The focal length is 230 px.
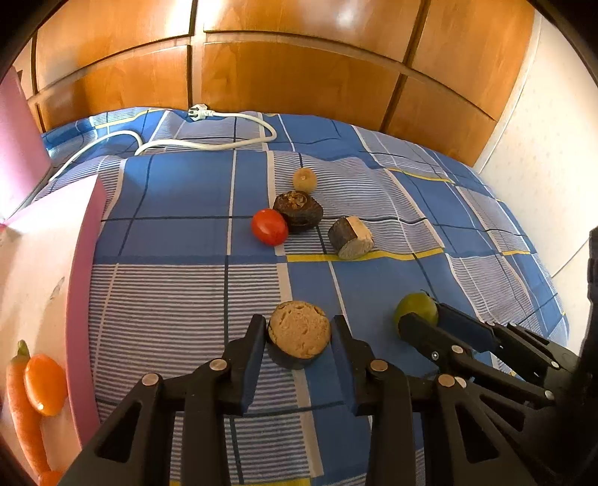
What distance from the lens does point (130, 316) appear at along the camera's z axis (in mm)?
122

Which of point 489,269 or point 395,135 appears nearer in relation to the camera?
point 489,269

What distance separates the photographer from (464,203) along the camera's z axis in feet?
0.99

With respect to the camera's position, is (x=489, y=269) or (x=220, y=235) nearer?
(x=220, y=235)

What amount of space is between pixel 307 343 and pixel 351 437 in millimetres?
67

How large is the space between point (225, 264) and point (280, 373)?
0.09 m

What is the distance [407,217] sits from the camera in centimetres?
23.4

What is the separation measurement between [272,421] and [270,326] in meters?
0.06

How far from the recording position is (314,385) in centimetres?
12.0

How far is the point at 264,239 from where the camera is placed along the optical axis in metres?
0.17

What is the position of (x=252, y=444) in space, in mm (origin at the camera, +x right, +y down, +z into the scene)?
(-24, 99, 93)

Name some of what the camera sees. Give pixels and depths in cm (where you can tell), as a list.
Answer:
- orange fruit (44, 385)
- cut fruit (299, 334): 11.1 cm
- pink tray (80, 299)
- small tan ball (305, 180): 21.7 cm
- dark fruit (298, 210): 18.2 cm
- cut chunk (350, 237): 16.5 cm

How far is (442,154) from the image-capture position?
428 millimetres

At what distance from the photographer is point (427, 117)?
38.8cm

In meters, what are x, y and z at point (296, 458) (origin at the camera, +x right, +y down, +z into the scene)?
(0.000, 0.108, 0.091)

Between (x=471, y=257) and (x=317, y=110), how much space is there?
35.8 centimetres

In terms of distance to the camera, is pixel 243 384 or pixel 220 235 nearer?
pixel 243 384

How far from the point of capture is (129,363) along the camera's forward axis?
4.05 inches
